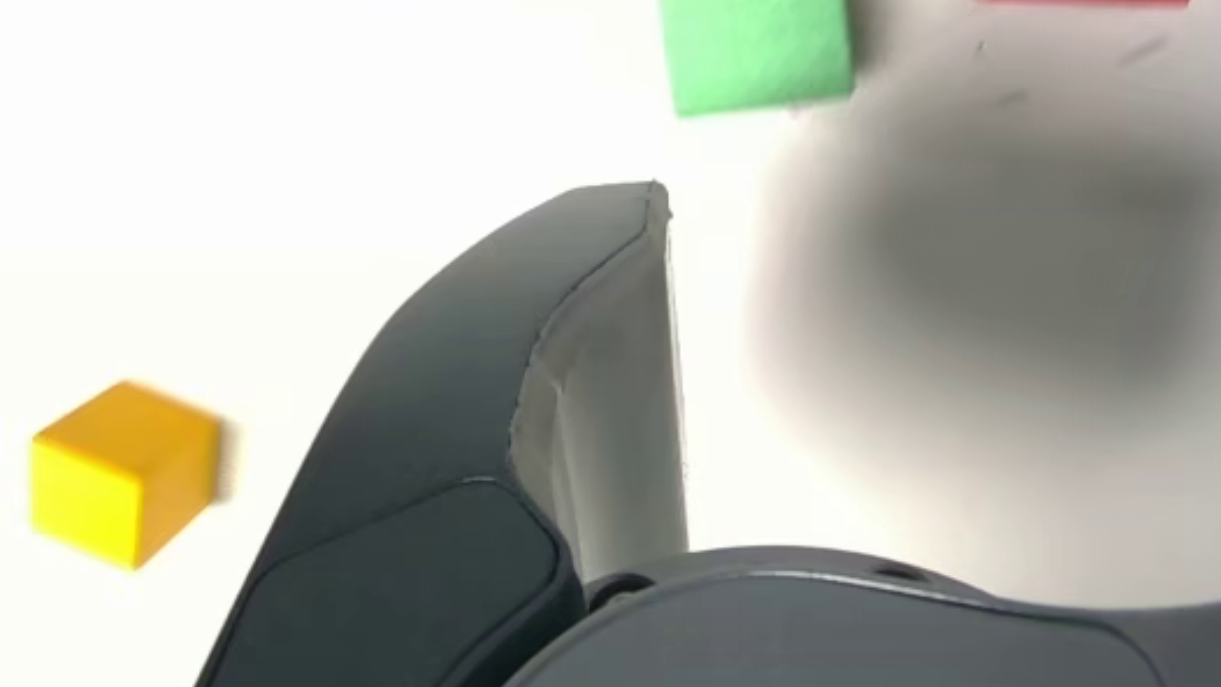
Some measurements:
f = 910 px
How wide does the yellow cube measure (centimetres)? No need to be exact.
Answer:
6 cm
